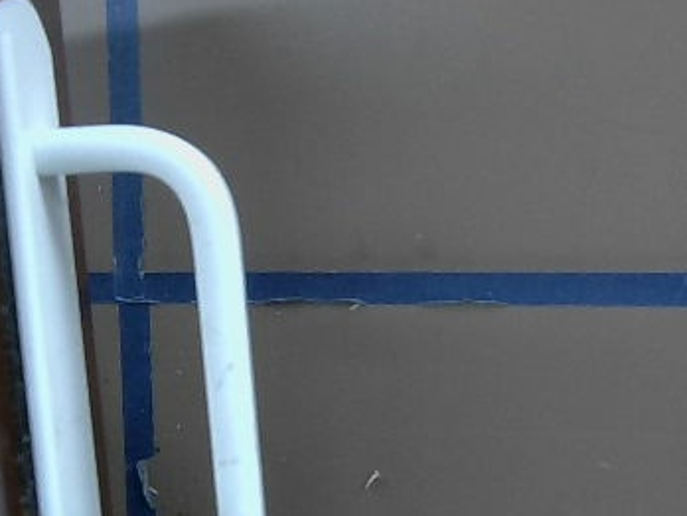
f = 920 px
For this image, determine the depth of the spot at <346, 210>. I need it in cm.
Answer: 27.1
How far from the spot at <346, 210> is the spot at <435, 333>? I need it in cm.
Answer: 4.5
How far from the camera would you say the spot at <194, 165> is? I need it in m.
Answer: 0.141
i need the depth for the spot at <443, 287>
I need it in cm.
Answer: 27.0
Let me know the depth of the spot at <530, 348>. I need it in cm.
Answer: 26.9
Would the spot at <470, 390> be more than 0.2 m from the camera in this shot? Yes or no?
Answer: yes
